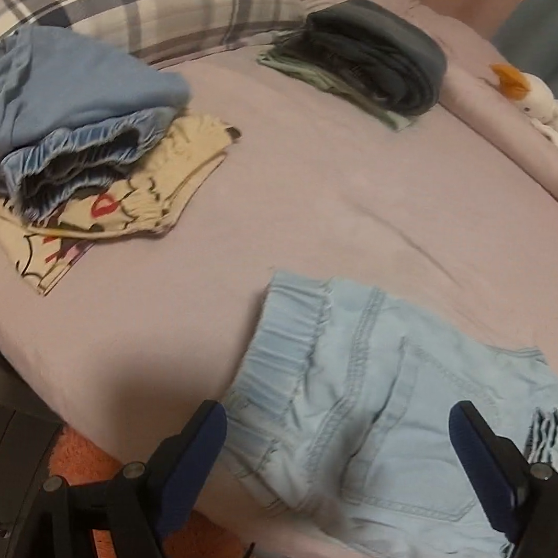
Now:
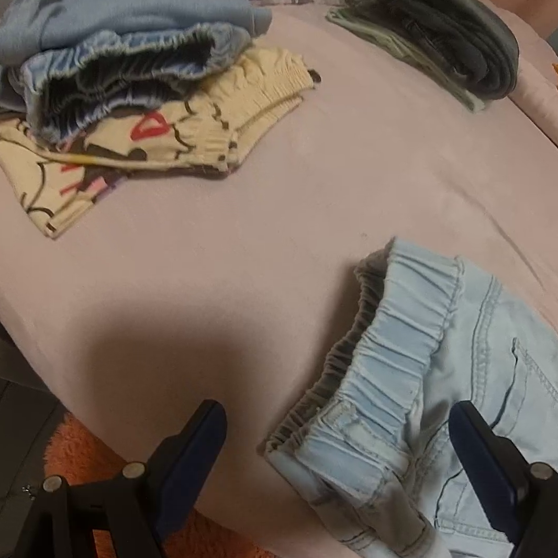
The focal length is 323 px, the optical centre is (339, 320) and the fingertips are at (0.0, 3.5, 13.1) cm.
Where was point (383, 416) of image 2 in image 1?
[269, 402]
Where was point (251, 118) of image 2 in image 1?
[180, 183]
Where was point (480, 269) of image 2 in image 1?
[360, 284]
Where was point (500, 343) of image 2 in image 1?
[384, 342]
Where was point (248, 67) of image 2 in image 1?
[176, 137]
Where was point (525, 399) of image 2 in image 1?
[415, 388]
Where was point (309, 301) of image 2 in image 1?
[227, 325]
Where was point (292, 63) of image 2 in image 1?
[212, 126]
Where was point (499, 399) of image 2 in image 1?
[384, 389]
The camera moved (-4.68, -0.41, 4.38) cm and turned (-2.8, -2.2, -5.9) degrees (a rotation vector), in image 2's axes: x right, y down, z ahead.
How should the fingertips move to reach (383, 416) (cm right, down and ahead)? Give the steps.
Match in image 1: (269, 402)
Lens distortion: small
Without the rotation = (269, 402) rotated by (2.8, 2.2, 5.9) degrees = (275, 378)
Shift in x = 275 - 383 = -108 px
Pixels from centre = 275 - 339 = -64 px
Depth = (focal length × move right - pixels from centre × move ahead) / shift = (323 × (-4.68) - (-64) × 4.38) / (-108) = (-1511.64 - (-280.32)) / (-108) = -1231.32 / (-108) = 11.4 cm
Right of the camera = (x - centre x) × depth / focal length = (383 - 339) × 11.4 / 323 = 1.6 cm
Down from the camera = (y - centre y) × depth / focal length = (416 - 320) × 11.4 / 323 = 3.4 cm
From the fingertips = (right, down, depth) - fingertips = (1.6, 3.4, 11.4) - (0.0, 3.5, 13.1) = (1.6, -0.1, -1.7) cm
Between the fingers? yes
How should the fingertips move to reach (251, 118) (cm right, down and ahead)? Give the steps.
Match in image 1: (180, 183)
Lens distortion: too large to triangulate
Depth ≈ 15.3 cm
Right of the camera ≈ -5.1 cm
Down from the camera ≈ -11.5 cm
From the fingertips = (right, down, depth) - fingertips = (-5.1, -11.5, 15.3) - (0.0, 3.5, 13.1) = (-5.1, -15.0, 2.2) cm
Between the fingers? no
